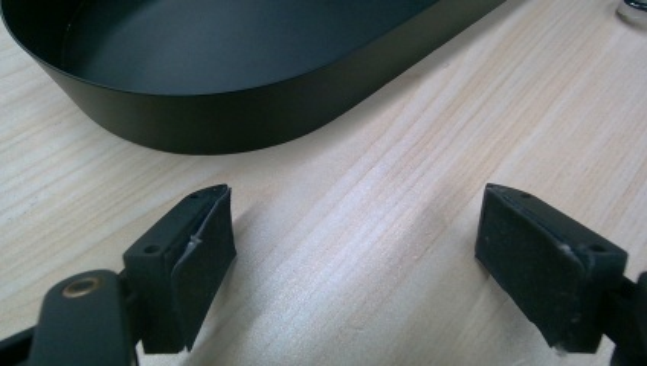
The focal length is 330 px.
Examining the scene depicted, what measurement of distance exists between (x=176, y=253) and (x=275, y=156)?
88 mm

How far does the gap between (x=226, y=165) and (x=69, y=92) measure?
7.1 centimetres

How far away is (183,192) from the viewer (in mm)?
144

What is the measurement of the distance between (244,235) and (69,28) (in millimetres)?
158

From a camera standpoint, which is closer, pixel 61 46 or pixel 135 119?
pixel 135 119

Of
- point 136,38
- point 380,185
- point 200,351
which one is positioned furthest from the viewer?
point 136,38

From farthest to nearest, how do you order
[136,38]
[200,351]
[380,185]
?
[136,38]
[380,185]
[200,351]

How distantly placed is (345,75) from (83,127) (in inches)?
5.00

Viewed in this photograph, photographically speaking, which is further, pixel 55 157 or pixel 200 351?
pixel 55 157

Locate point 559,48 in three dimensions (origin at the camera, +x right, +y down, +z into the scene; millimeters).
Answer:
(138, -78, 191)

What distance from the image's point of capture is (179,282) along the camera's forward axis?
0.227ft

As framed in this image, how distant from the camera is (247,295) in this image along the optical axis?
12.3 centimetres

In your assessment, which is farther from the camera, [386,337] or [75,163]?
[75,163]

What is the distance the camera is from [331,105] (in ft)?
0.49

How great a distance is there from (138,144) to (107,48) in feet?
0.22

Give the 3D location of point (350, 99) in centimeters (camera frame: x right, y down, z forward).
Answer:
(1.3, -3.9, 15.7)

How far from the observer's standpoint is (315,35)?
189 mm

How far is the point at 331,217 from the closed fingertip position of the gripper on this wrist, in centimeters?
2.8

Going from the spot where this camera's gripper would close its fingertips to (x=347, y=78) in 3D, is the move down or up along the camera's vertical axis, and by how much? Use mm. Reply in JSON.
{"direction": "up", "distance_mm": 51}

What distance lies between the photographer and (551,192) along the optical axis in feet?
0.48

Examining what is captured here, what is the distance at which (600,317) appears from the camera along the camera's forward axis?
6.7cm

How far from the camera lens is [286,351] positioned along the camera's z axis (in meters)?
0.11

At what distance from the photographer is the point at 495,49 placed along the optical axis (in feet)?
0.62

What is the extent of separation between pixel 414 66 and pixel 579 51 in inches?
3.94

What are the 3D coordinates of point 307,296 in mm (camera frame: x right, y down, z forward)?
(-5, 43, 123)

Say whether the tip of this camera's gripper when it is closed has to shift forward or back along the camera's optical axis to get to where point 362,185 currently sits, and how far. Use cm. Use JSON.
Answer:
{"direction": "forward", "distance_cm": 3.3}

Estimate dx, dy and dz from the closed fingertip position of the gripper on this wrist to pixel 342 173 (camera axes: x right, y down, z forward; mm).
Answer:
(-1, -11, 36)
